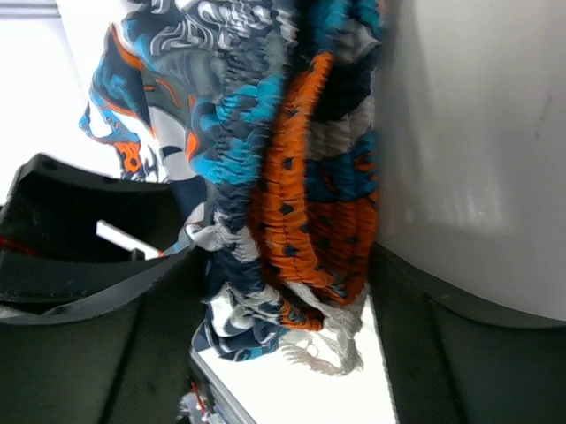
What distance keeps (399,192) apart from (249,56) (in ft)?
0.239

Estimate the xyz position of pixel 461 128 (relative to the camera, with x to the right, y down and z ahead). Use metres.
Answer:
(0.053, -0.023, 0.106)

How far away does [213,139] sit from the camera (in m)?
0.126

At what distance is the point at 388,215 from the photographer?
13.9 centimetres

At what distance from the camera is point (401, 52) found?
0.375ft

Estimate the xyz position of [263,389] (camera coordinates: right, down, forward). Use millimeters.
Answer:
(-29, 199, 358)

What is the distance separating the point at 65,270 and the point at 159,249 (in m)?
0.103

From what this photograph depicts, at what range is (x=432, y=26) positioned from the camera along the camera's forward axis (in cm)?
10.4

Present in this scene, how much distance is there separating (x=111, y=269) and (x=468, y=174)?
155mm

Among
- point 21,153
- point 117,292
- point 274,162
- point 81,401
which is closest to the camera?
point 81,401

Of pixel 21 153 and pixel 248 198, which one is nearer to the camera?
pixel 248 198

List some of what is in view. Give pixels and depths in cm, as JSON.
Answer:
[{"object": "bunched elastic waistband", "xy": [292, 203], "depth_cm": 11.8}]

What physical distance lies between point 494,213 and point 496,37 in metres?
0.050

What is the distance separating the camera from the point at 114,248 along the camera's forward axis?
0.206m

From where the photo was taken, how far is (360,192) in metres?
0.134

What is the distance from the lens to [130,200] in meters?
0.227

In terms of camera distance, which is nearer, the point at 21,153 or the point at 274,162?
the point at 274,162

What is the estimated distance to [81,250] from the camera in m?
0.195
